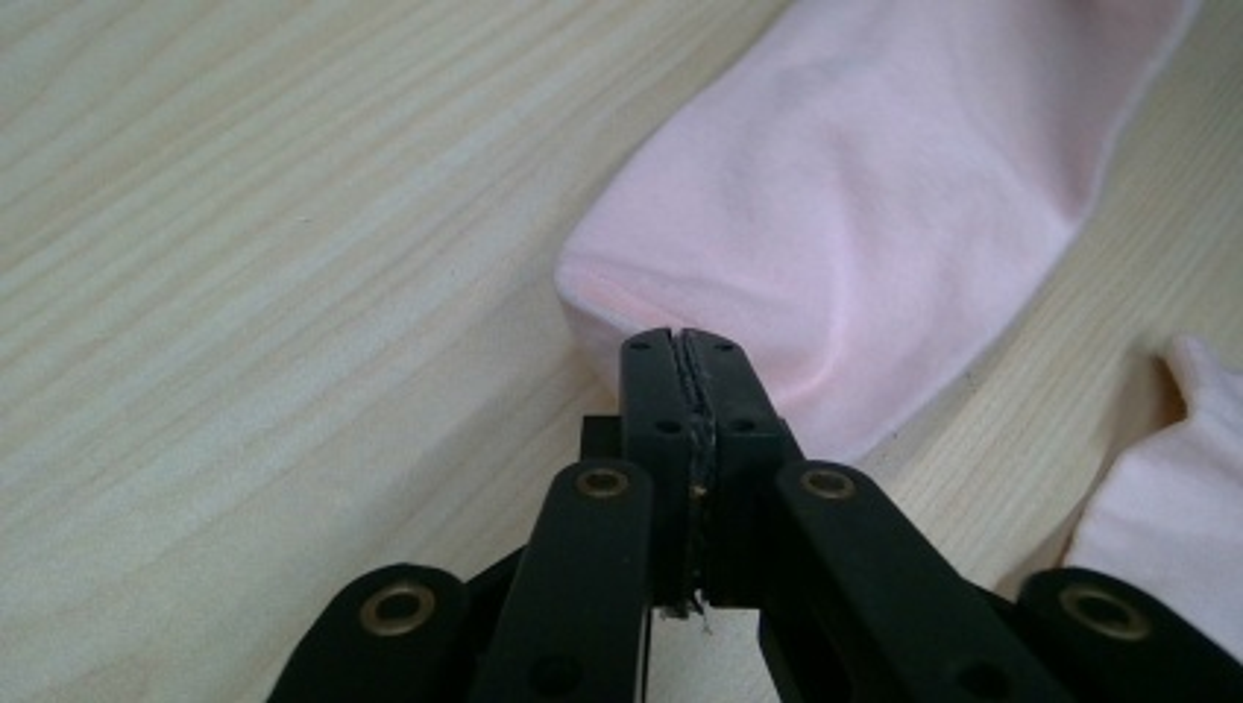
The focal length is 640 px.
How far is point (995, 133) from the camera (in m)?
0.175
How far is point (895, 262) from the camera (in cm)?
15.2
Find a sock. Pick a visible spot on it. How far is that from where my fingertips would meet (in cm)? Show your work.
Where the fingertips would meet: pixel (679, 388), depth ≈ 11.2 cm
Sock: pixel (880, 188), depth ≈ 15.9 cm
Forward = object depth − fingertip depth = 15.9 − 11.2 = 4.7 cm
Right of the fingertips ≈ 5.5 cm
Down from the fingertips ≈ -4.7 cm
Straight-line distance = √(forward² + right² + down²) = √(4.7² + 5.5² + (-4.7)²) = 8.6 cm
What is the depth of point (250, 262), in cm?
13.6
